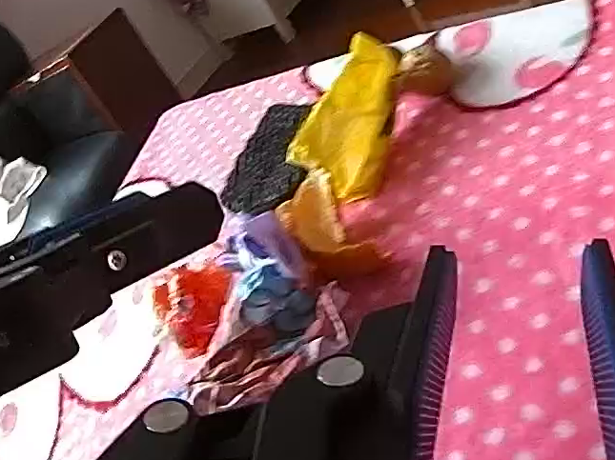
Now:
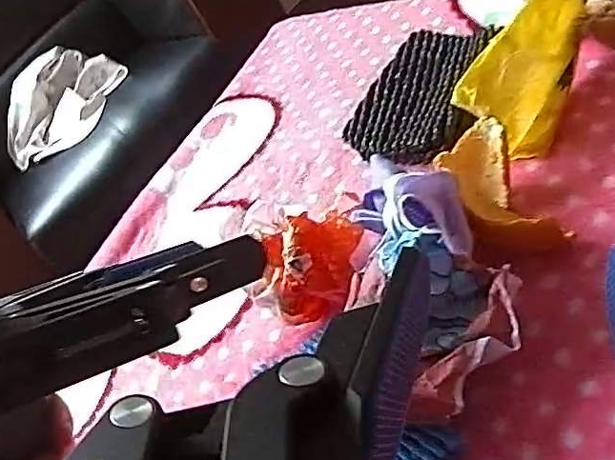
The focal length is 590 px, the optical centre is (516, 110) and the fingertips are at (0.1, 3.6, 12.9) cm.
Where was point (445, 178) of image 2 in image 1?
[277, 219]
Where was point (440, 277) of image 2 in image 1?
[281, 296]
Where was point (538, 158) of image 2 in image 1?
[368, 198]
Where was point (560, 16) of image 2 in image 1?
[374, 77]
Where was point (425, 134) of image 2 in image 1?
[278, 191]
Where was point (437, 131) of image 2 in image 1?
[287, 187]
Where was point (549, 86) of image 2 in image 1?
[371, 137]
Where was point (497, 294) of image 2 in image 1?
[323, 306]
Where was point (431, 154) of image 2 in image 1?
[277, 205]
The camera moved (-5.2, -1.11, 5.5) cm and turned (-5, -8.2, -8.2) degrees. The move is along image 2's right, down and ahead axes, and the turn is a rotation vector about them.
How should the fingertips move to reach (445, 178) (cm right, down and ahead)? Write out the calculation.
In image 1: (277, 219)
Lens distortion: too large to triangulate
Depth by eye ≈ 20.3 cm
Right of the camera = (x - centre x) × depth / focal length = (445 - 516) × 20.3 / 590 = -2.4 cm
Down from the camera = (y - centre y) × depth / focal length = (178 - 110) × 20.3 / 590 = 2.3 cm
Offset = (right, down, depth) - fingertips = (-2.4, 2.3, 20.3) - (0.1, 3.6, 12.9) = (-2.5, -1.3, 7.4) cm
Would closing now pinch that exact spot? no
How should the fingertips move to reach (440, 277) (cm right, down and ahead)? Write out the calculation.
In image 1: (281, 296)
Lens distortion: too large to triangulate
Depth by eye ≈ 20.0 cm
Right of the camera ≈ -2.7 cm
Down from the camera ≈ 5.9 cm
Offset = (right, down, depth) - fingertips = (-2.7, 5.9, 20.0) - (0.1, 3.6, 12.9) = (-2.8, 2.3, 7.1) cm
Would closing now pinch that exact spot? no
